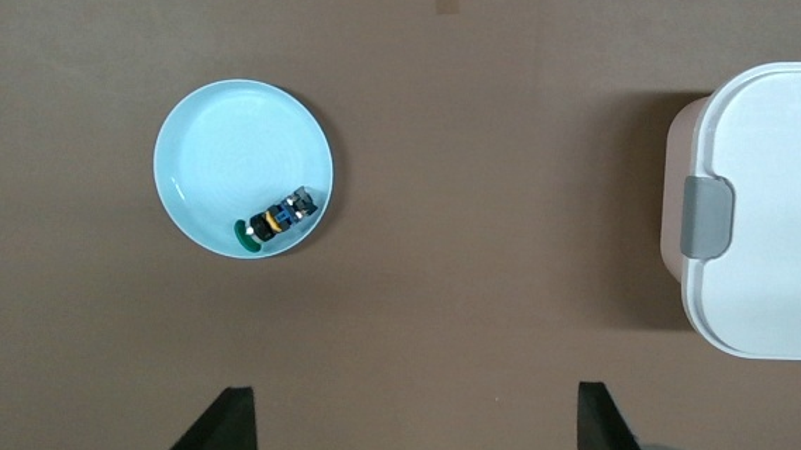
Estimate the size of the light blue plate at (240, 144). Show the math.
Real size ≈ 18.4 cm
Opposite edges: (243, 80), (243, 258)
Apparent size = 258 − 80 = 178 px
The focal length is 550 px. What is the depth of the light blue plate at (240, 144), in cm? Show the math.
Depth = focal length × real size / apparent size = 550 × 18.4 / 178 = 56.9 cm
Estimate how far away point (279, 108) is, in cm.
56.4
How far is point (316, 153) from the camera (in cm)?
56.8
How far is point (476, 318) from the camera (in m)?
0.595
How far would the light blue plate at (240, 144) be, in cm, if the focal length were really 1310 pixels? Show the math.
Depth = focal length × real size / apparent size = 1310 × 18.4 / 178 = 135.4 cm
